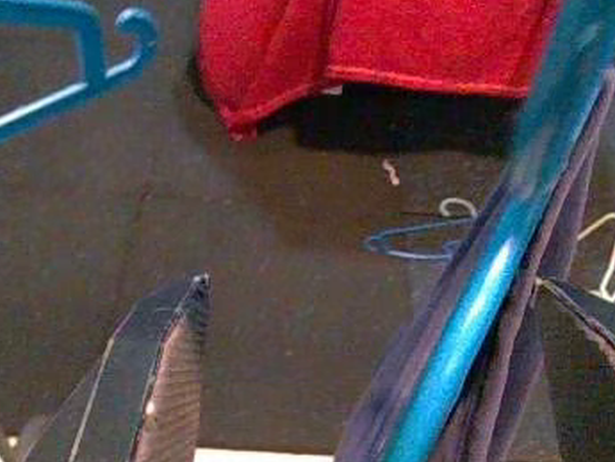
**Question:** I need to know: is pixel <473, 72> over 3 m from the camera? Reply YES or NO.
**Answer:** NO

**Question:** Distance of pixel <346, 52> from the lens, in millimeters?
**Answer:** 1197 mm

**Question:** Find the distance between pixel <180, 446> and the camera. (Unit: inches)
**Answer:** 3.4 in

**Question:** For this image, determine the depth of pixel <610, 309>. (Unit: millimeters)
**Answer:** 95 mm

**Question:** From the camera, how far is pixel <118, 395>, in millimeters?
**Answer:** 79 mm

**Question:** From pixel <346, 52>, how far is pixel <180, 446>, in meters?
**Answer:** 1.159 m

